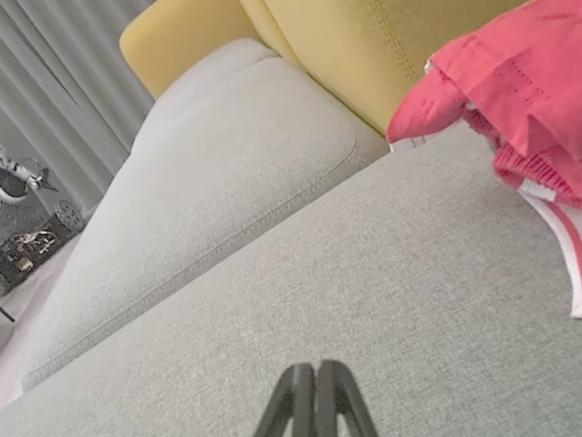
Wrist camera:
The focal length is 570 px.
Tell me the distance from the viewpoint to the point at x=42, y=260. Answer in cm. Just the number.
330.1
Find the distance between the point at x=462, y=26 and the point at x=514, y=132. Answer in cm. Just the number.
38.0
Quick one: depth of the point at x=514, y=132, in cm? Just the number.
20.8
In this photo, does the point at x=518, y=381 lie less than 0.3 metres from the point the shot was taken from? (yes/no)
yes
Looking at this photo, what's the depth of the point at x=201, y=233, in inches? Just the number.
26.7
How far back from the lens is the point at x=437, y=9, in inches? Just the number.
21.5
